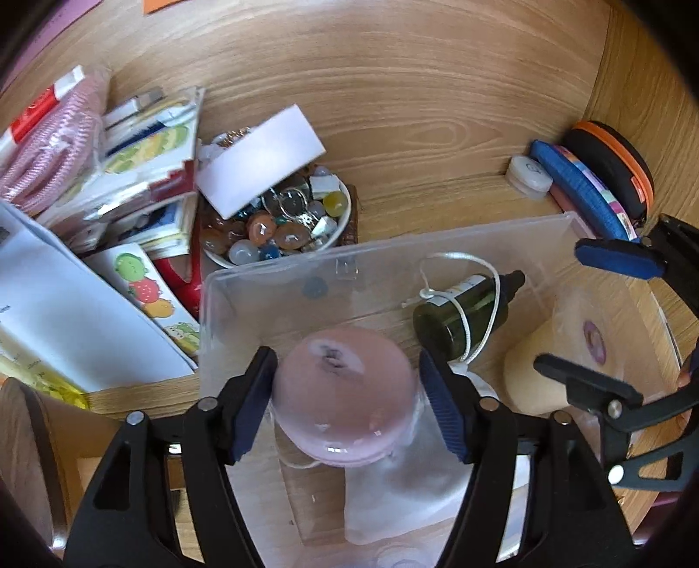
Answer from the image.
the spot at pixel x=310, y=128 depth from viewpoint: 124 mm.
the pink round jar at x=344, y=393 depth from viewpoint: 92 mm.
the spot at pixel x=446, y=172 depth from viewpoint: 274 mm.
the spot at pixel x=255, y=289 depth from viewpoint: 132 mm.
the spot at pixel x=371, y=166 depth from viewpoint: 237 mm.
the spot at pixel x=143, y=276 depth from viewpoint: 102 mm.
